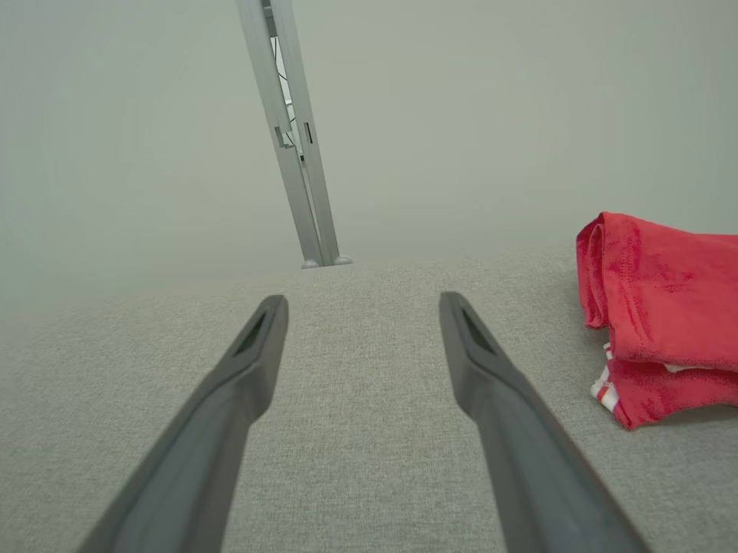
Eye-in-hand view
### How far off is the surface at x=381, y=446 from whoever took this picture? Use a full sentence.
Relative to the camera, the surface at x=381, y=446 sits at a depth of 0.228 meters.

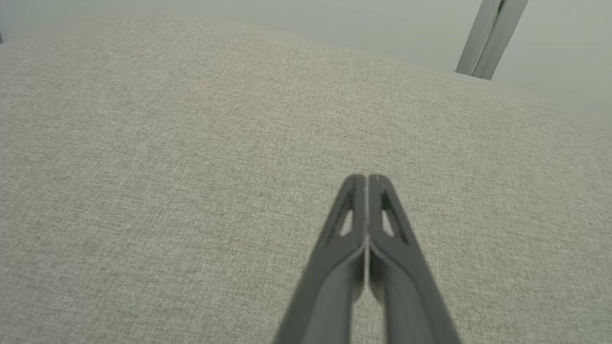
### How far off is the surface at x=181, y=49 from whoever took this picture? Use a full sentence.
Relative to the camera, the surface at x=181, y=49 sits at a depth of 0.366 meters.

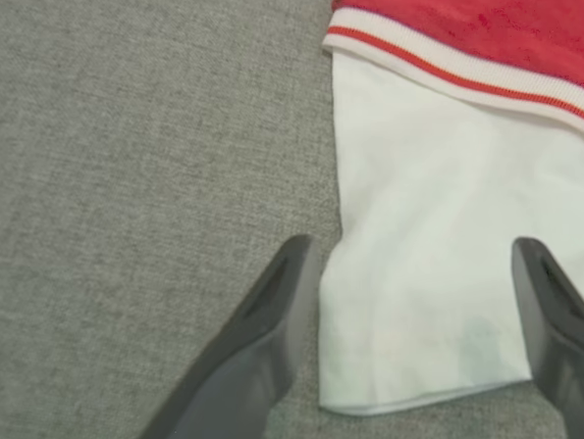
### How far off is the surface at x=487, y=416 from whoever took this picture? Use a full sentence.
Relative to the camera, the surface at x=487, y=416 sits at a depth of 0.116 meters.

